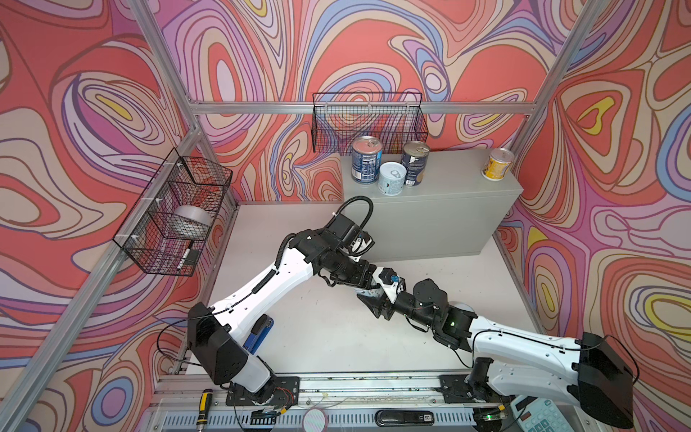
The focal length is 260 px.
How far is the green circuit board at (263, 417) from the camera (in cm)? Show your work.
Actual size ≈ 7.3 cm
Opposite edges: (250, 417), (276, 417)
Size in pixels = 276 - 250 = 26 px
Depth = focal length × actual size / size in pixels = 260 × 7.3 / 26 = 73.0 cm
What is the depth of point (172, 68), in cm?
81.1
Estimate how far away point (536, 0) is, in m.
0.74
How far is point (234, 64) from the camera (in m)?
0.84
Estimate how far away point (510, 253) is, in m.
1.11
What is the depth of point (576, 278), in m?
0.78
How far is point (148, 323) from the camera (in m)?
0.74
